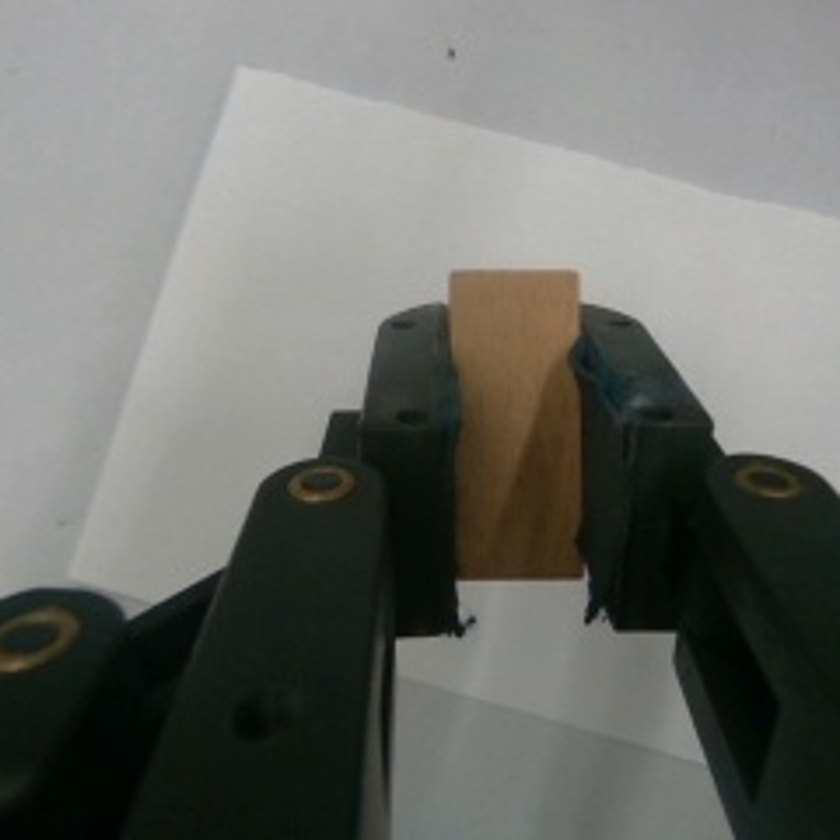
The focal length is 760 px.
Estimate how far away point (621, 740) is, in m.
0.13
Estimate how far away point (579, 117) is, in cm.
15.1
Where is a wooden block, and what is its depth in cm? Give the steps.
Position in the image: (512, 306)
Edges: (514, 274), (514, 575)
Span in the image = 575 − 274 = 301 px
Actual span ≈ 3.9 cm
Depth = focal length × actual span ÷ span in the image = 760 × 3.9 ÷ 301 = 9.8 cm
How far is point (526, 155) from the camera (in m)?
0.15
